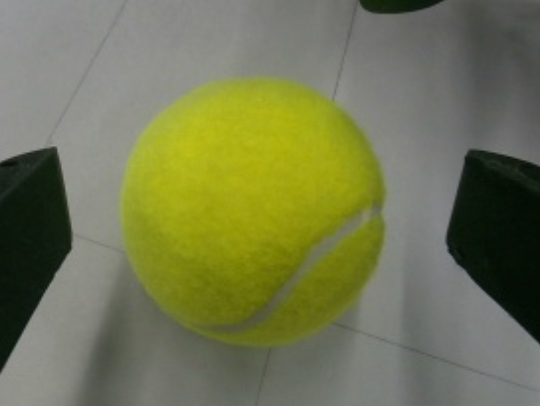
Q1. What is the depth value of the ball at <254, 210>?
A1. 3.2in or so.

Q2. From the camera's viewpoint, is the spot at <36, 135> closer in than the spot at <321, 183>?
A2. No.

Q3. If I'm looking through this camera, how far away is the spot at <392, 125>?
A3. It's about 7.0in away.

